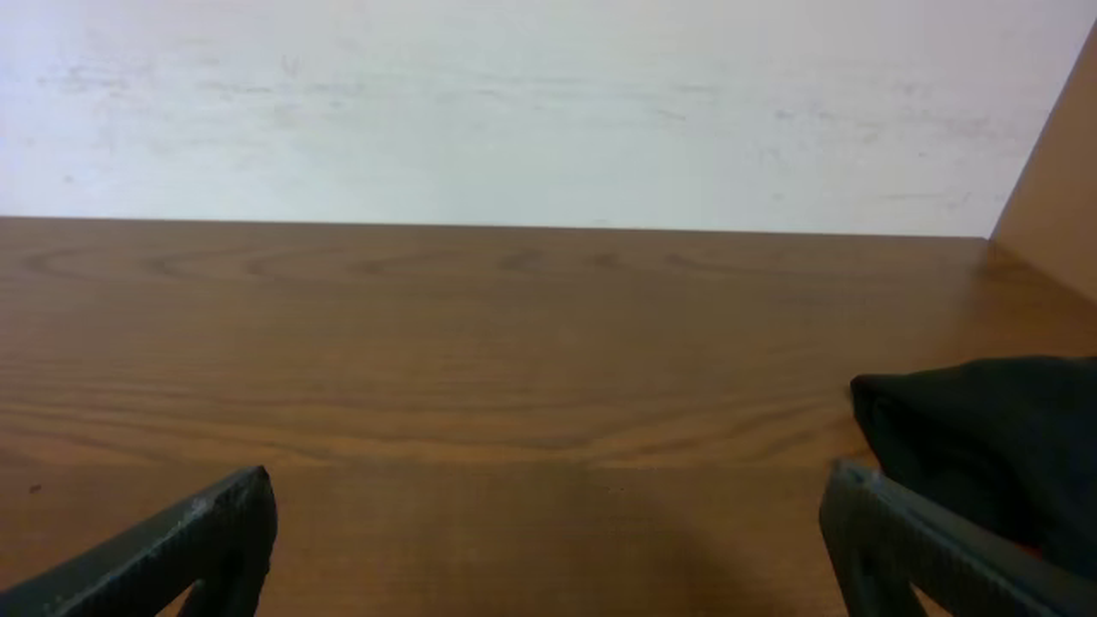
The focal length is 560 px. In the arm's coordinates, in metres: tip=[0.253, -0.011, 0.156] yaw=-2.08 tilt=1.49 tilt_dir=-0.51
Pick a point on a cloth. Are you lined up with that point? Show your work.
Cloth: at (981, 427)
Spot straight below the gripper: below the picture
Gap right in the picture ≈ 0.210 m
Gap up in the picture ≈ 0.138 m
Picture right, in the arm's axes = (cos(yaw), sin(yaw)) = (cos(-2.08), sin(-2.08)) = (-0.487, -0.873)
Picture up, in the arm's axes = (-sin(yaw), cos(yaw)) = (0.873, -0.487)
Move = gap right × picture right + gap up × picture up = 0.210 × (-0.487, -0.873) + 0.138 × (0.873, -0.487) = (0.018, -0.251) m
Target = tip + move = (0.253, -0.011) + (0.018, -0.251) = (0.271, -0.262) m
Length of the move = √(0.018² + (-0.251)²) = 0.252 m
Lined up (within 0.02 m)? 0.252 ≥ 0.02, so no
